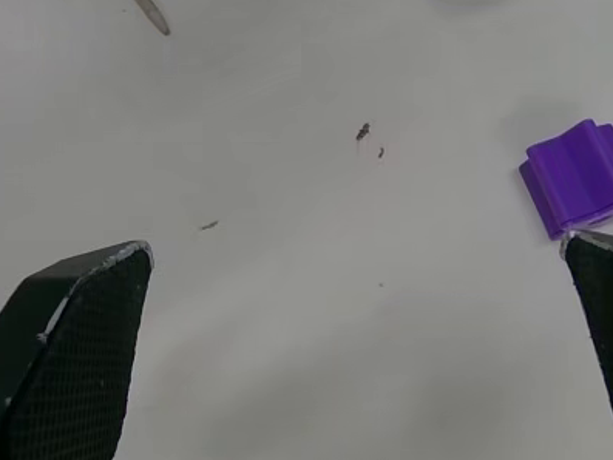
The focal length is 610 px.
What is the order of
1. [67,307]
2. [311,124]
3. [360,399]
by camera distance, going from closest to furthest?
[67,307] → [360,399] → [311,124]

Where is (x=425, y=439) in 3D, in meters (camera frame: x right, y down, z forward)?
(0.034, 0.059, 0.174)

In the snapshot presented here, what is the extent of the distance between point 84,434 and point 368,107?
0.166 meters

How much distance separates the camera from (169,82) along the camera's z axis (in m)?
0.210

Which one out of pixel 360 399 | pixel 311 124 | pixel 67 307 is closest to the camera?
pixel 67 307

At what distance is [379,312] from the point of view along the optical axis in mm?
189

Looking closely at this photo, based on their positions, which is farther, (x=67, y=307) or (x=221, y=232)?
(x=221, y=232)

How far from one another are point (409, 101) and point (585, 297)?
133 millimetres

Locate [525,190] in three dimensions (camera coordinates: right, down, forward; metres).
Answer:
(0.077, -0.014, 0.212)

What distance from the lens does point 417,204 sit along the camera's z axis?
0.672 ft

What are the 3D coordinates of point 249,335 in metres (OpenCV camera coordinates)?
(-0.017, 0.031, 0.182)

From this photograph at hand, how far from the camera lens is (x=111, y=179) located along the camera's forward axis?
195 millimetres

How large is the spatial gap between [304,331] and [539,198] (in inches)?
3.54

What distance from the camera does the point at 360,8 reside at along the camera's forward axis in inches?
9.10

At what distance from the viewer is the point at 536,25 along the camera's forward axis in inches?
9.43

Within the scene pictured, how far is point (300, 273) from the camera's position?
0.191m

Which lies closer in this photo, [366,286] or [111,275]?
[111,275]

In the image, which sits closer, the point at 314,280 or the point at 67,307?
the point at 67,307

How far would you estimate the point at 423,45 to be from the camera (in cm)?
22.9

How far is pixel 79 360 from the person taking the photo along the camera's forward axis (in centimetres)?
7.2

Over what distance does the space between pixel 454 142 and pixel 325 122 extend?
0.047 meters

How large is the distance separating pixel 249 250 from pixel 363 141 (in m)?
0.056

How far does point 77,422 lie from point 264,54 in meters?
0.171
